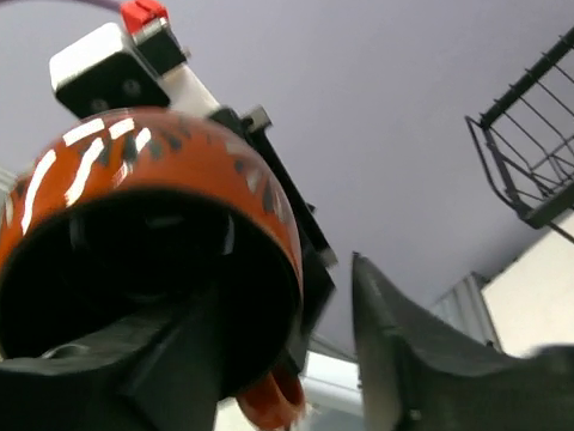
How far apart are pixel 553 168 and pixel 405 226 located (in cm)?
24.1

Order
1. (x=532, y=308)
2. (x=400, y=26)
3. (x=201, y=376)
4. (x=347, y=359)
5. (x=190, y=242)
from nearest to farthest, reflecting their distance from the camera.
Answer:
(x=201, y=376) < (x=190, y=242) < (x=400, y=26) < (x=532, y=308) < (x=347, y=359)

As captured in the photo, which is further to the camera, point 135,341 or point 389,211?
point 389,211

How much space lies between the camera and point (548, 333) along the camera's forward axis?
61.2 centimetres

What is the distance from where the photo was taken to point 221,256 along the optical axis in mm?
157

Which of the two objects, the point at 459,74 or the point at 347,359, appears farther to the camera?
the point at 347,359

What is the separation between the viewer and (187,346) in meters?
0.099

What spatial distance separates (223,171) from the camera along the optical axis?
0.115 metres

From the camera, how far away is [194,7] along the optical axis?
62.3cm

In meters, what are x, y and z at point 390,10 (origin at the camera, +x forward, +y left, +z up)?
(0.598, -0.134, 0.267)

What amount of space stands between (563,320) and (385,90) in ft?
1.282

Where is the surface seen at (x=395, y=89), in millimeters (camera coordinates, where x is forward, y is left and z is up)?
(654, -153, 178)

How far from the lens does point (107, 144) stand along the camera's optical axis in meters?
0.110

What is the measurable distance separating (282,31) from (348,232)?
34.3 cm

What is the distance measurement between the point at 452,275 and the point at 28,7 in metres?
0.777

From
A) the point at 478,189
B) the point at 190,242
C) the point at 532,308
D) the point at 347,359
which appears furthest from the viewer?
the point at 347,359

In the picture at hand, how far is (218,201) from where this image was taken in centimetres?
10.9

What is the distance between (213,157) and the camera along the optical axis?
11.7cm

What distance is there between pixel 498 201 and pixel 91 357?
758 millimetres

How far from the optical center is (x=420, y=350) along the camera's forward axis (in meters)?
0.076

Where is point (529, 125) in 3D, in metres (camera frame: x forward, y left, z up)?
(0.664, -0.353, 0.132)

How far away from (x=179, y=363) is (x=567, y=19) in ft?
2.233

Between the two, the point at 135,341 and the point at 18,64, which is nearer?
the point at 135,341
